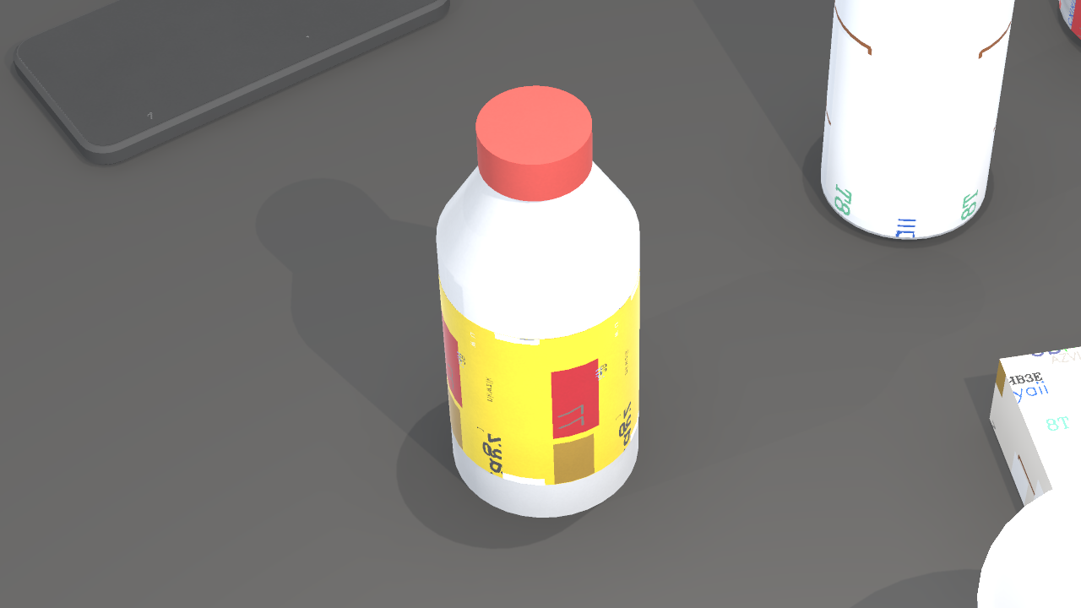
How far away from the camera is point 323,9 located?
0.846m

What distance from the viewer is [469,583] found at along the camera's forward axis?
68.5 cm

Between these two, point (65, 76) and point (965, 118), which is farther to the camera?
point (65, 76)

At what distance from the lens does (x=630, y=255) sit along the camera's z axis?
25.42 inches

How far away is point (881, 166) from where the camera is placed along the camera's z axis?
0.748 meters

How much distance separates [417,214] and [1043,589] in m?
0.276

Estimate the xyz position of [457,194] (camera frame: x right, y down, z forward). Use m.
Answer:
(-0.022, -0.029, 0.651)

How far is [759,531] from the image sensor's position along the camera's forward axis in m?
0.695

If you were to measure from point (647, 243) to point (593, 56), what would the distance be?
93 mm

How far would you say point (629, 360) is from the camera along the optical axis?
2.208 ft

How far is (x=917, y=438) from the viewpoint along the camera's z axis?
28.23 inches

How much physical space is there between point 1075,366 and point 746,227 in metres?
0.127

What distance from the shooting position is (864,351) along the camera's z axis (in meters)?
0.741

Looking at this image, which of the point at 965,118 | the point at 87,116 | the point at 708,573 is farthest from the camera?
the point at 87,116

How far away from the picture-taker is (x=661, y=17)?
85.1 centimetres

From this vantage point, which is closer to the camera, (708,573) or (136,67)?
(708,573)

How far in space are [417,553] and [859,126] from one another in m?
0.189

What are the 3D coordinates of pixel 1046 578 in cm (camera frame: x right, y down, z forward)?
(12.2, 6.6, 58.4)

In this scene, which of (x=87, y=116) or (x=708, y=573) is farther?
(x=87, y=116)

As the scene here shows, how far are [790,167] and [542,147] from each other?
0.196m

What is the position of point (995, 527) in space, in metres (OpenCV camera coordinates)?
(0.130, 0.064, 0.694)

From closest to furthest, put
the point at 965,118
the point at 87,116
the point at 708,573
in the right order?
the point at 708,573, the point at 965,118, the point at 87,116

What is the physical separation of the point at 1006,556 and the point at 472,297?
161 mm
